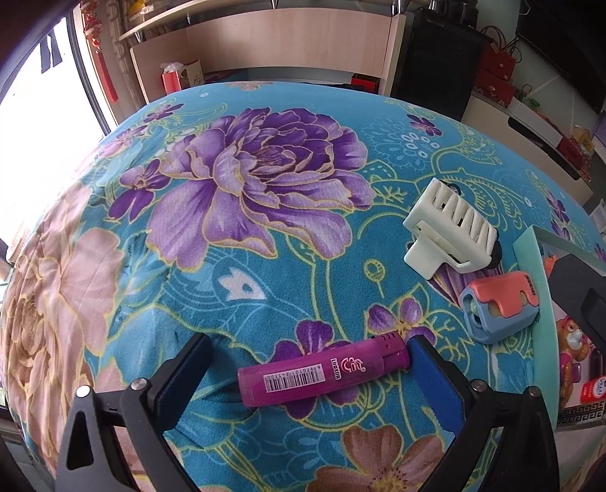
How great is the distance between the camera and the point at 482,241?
97 mm

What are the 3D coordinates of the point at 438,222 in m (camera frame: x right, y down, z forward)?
(0.065, -0.022, 0.100)

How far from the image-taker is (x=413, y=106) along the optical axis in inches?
9.43

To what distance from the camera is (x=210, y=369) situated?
4.01 inches

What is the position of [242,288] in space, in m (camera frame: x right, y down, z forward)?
(-0.036, 0.012, 0.124)

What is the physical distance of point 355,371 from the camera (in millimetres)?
95

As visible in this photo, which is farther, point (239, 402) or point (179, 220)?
point (179, 220)

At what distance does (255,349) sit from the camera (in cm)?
10.8

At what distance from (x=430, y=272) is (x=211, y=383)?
0.14 meters

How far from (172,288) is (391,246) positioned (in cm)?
13.7

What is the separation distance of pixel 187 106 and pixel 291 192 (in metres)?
0.26

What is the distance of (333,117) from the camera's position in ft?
0.70

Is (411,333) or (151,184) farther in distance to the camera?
(151,184)

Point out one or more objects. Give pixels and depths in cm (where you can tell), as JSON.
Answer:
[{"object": "floral cloth", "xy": [113, 265], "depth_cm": 12.7}, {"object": "purple lighter", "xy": [324, 372], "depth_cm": 9.5}, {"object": "cream clip", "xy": [448, 236], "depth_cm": 10.1}, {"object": "tray", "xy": [530, 265]}, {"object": "orange-and-blue cutter", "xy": [499, 307], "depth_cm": 10.5}]

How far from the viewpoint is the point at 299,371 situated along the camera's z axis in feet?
0.31

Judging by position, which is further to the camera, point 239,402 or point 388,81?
point 388,81

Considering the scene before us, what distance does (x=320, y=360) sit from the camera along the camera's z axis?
0.322ft

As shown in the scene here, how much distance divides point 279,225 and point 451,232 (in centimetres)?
10.1
